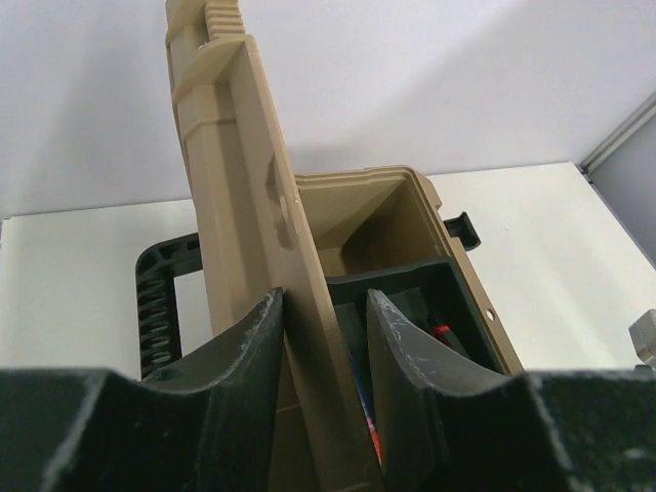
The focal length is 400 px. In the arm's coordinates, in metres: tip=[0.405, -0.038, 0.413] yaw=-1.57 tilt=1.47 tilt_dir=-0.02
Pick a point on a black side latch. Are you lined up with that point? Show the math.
Black side latch: pixel (458, 226)
Spot straight below the gripper: (326, 296)
Error right in the picture: about 0.231 m
Error up in the picture: about 0.261 m
Picture right, in the arm's axes = (cos(yaw), sin(yaw)) = (cos(-1.57), sin(-1.57)) = (0.001, -1.000)
Picture up, in the arm's axes = (-sin(yaw), cos(yaw)) = (1.000, 0.001)
Move = error right * picture right + error up * picture up = 0.231 * (0.001, -1.000) + 0.261 * (1.000, 0.001) = (0.261, -0.231) m
New position = tip + move = (0.405, -0.038) + (0.261, -0.231) = (0.666, -0.269) m
Distance to move = sqrt(0.261^2 + (-0.231)^2) = 0.349 m
Lined up (within 0.02 m)? 0.349 >= 0.02, so no
